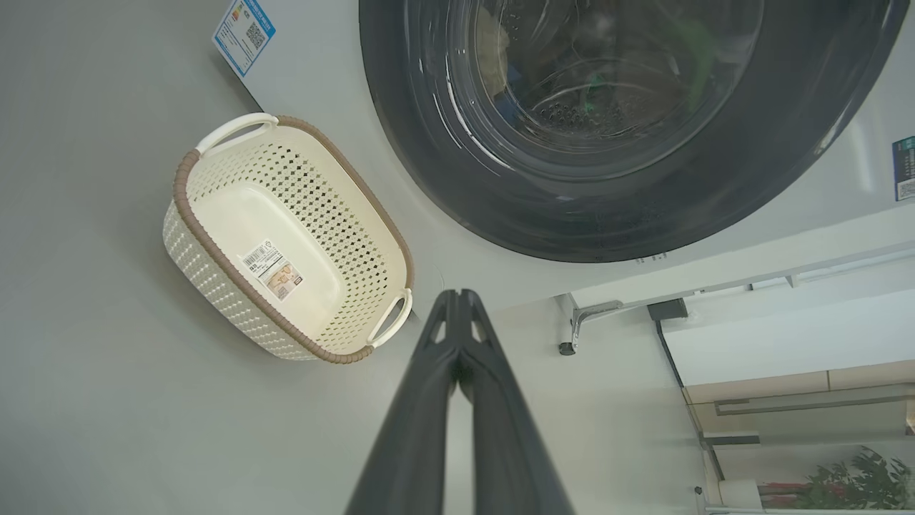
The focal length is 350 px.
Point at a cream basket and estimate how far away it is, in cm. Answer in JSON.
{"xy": [284, 242], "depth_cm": 54.9}
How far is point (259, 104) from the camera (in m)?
0.542
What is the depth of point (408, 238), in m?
0.582
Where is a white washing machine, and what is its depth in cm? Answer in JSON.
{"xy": [633, 152], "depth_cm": 41.5}
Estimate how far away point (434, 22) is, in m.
0.409
